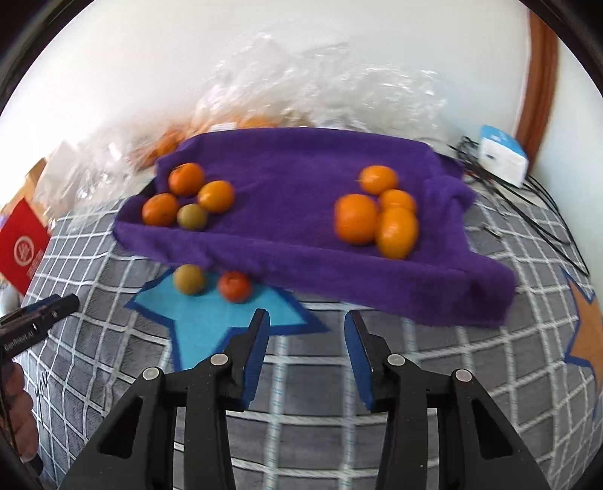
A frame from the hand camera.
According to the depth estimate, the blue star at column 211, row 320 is 155 mm from the camera.
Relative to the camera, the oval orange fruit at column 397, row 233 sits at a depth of 159 mm.
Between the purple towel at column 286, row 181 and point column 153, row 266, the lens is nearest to point column 153, row 266.
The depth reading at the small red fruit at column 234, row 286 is 153 mm.
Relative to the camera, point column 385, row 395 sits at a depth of 63 mm.
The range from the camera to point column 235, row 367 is 73 mm.
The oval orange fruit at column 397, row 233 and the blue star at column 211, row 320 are 149 mm apart.
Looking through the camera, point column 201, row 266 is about 169 mm away.
